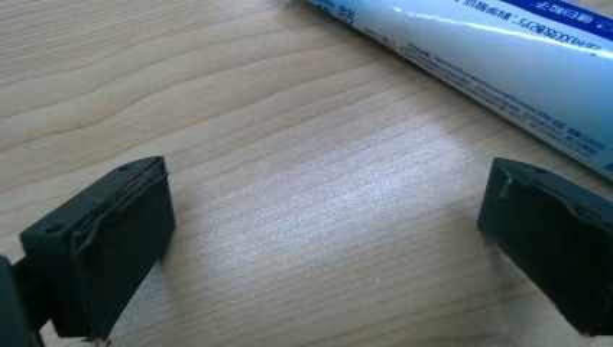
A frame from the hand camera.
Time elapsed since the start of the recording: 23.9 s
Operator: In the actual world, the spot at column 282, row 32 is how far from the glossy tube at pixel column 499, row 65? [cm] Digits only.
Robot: 8.0
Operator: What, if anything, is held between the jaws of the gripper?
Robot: The gripper is not holding anything between its open jaws.
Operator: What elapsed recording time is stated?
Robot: 23.9 seconds
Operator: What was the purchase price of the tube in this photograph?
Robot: The photograph does not show its price.
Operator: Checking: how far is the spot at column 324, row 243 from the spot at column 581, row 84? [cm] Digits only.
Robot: 8.7
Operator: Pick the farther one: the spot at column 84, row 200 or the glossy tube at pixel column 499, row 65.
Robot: glossy tube at pixel column 499, row 65
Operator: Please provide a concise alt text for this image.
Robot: Two dark gripper jaws stand open above a light wood-grain surface, with a white and blue printed tube at the upper right.
